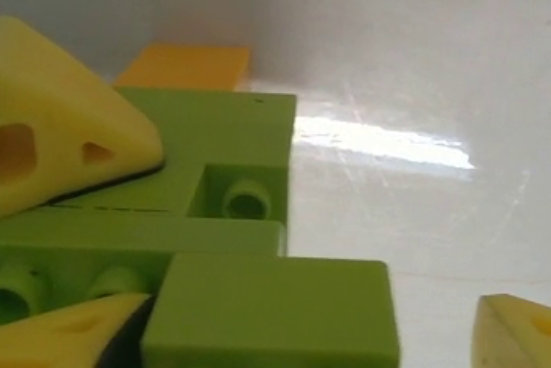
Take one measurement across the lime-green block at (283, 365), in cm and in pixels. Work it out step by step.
Physical size ≈ 2.9 cm
Endpoints: (144, 365), (397, 365)
Apparent size = 397 - 144 = 253 px
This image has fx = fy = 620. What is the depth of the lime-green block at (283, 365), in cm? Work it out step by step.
Depth = focal length * physical size / apparent size = 620 * 2.9 / 253 = 7.1 cm
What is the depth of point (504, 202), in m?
0.21
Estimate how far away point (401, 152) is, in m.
0.20
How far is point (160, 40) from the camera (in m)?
0.19
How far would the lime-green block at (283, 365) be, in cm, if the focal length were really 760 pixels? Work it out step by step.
Depth = focal length * physical size / apparent size = 760 * 2.9 / 253 = 8.7 cm
